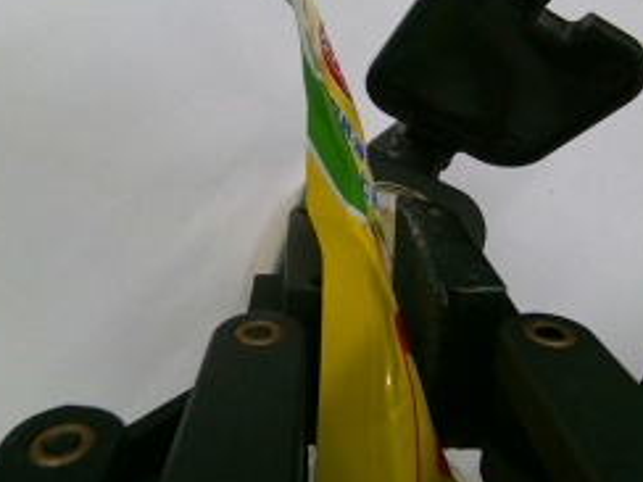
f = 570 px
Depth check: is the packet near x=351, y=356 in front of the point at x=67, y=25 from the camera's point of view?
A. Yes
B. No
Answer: A.
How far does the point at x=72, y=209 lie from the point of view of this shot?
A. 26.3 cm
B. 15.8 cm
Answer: A.
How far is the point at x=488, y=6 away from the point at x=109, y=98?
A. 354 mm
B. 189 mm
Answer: B.
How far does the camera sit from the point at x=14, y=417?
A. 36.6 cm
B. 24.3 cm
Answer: B.
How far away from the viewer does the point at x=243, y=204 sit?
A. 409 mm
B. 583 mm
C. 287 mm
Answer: C.
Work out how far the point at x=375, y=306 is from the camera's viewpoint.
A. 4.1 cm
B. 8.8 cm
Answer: B.
